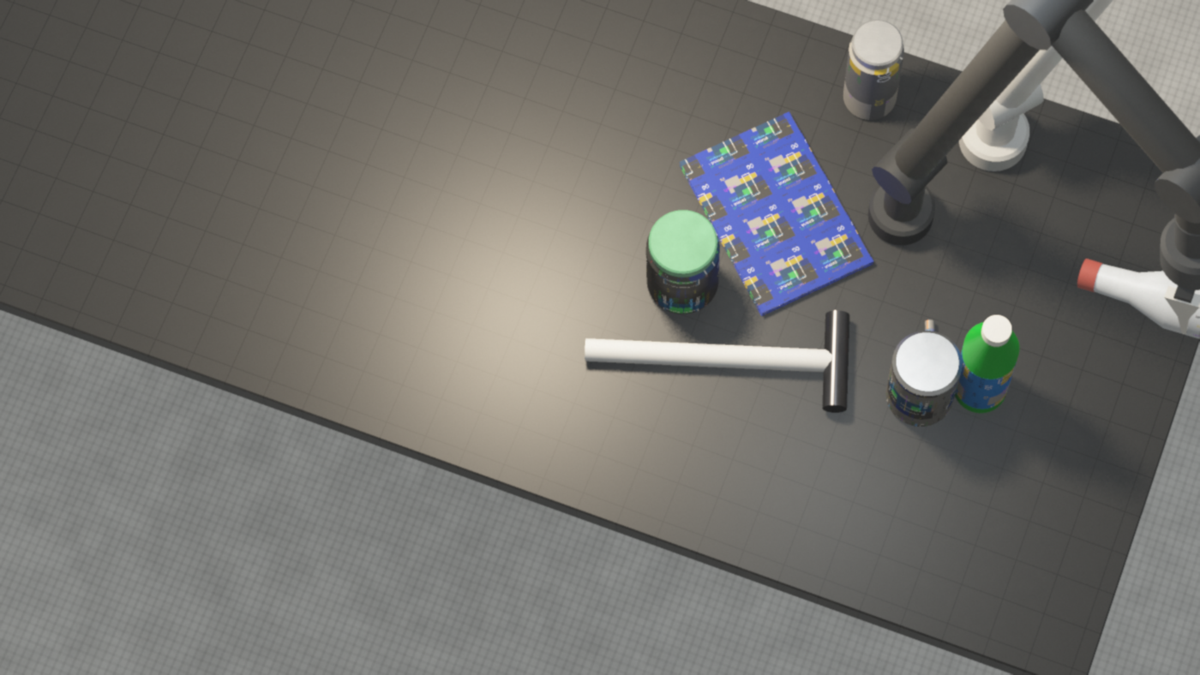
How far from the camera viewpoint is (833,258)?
10.966 ft

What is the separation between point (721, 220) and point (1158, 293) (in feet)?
1.93

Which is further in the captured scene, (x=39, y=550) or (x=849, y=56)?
(x=39, y=550)

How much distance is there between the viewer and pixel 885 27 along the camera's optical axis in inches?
129.51

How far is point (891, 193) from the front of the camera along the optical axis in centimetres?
324.7

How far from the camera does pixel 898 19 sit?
14.574 ft

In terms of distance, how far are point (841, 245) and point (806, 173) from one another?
0.10 metres

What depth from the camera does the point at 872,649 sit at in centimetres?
411.2

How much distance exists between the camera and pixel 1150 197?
132.67 inches

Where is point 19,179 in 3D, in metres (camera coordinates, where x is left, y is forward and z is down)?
(0.658, 3.408, -0.179)

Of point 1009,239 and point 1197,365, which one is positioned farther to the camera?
point 1197,365

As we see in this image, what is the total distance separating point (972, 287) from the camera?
3.34 metres

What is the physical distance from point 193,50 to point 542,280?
0.50 metres

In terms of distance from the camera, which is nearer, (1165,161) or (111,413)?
(1165,161)

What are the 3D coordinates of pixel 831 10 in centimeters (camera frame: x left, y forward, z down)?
(-34.3, 445.0, -48.4)

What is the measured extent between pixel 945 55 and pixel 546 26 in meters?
1.12

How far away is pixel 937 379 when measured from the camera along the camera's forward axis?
318.4 centimetres
